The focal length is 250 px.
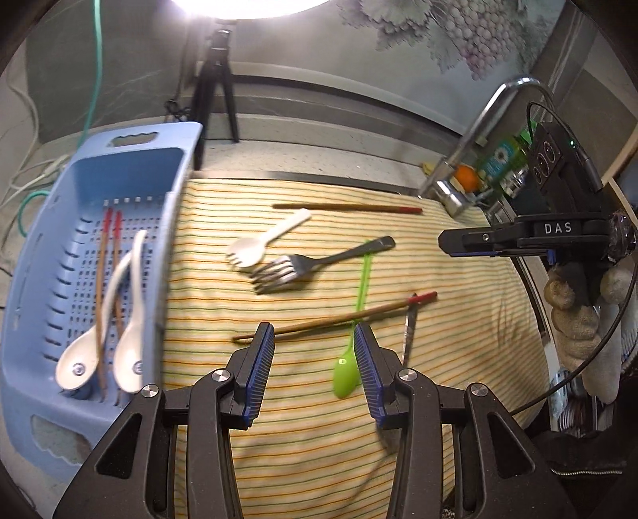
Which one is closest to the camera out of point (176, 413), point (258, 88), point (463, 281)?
point (176, 413)

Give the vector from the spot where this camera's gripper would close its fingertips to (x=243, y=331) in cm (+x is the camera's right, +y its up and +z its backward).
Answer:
(-5.8, -1.9, -5.9)

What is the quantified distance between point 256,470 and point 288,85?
1.780 feet

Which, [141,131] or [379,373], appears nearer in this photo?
[379,373]

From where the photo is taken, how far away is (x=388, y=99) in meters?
0.419

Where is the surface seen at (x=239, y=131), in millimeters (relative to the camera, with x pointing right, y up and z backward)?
(-131, 234, -369)

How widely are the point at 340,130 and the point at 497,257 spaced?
0.372 m

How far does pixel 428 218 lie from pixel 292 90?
1.085 feet

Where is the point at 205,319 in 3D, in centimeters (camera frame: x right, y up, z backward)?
(-8.9, -4.5, -18.4)

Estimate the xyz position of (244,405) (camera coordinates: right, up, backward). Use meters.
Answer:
(-0.023, -0.046, -0.069)

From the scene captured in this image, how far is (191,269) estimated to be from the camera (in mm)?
201

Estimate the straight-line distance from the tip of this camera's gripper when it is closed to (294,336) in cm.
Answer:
7.6

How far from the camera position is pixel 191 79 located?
285mm

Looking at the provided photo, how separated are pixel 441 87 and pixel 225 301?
0.598m

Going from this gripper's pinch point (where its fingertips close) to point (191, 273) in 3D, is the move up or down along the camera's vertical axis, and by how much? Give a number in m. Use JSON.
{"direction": "up", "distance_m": 0.028}

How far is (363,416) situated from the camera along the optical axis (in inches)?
6.89

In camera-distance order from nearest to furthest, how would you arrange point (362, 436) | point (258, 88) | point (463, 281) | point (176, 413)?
point (176, 413) < point (362, 436) < point (463, 281) < point (258, 88)

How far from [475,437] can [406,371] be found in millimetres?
37

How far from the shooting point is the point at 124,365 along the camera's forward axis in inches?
5.83

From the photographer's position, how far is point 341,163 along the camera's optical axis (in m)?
0.422

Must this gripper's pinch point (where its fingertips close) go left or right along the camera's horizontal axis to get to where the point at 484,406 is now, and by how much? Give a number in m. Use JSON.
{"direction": "right", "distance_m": 0.056}

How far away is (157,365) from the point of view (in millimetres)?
144

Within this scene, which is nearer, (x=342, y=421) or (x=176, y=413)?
(x=176, y=413)

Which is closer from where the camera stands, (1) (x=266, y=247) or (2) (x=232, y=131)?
(1) (x=266, y=247)

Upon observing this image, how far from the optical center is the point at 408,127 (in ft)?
1.429

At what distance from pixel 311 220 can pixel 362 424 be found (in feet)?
0.704

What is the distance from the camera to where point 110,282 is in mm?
176
